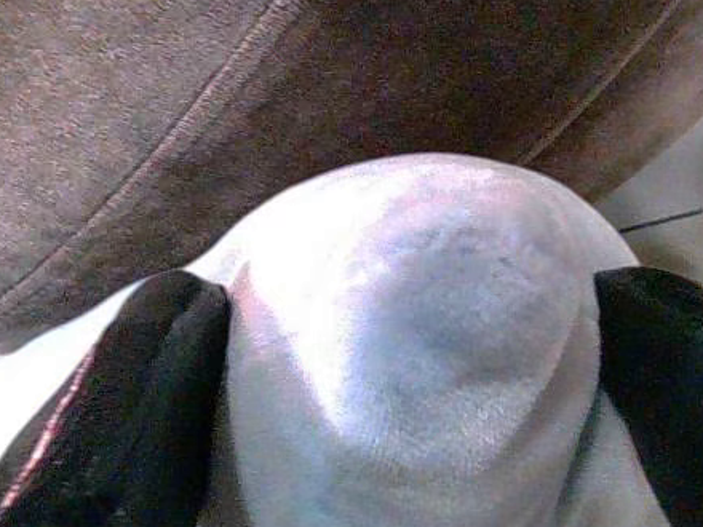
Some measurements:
What's the length of the vector from pixel (x=417, y=443) to pixel (x=59, y=280)? Give it in cm. Just the number. -> 15.4
Q: distance between pixel (x=384, y=286) and pixel (x=315, y=321)? Give it in cm. Just the number. -> 1.0
Camera distance of pixel (x=484, y=170)? Give it in cm. Just the number. -> 8.0
how far pixel (x=96, y=2) from pixel (x=502, y=230)
Give it in cm. Just the number. -> 11.5
Can you tell how far pixel (x=96, y=2) is from the camera? Give it in cm. Just the number. -> 14.4
Which is at less depth: pixel (x=417, y=443) or pixel (x=59, y=280)? -> pixel (x=417, y=443)
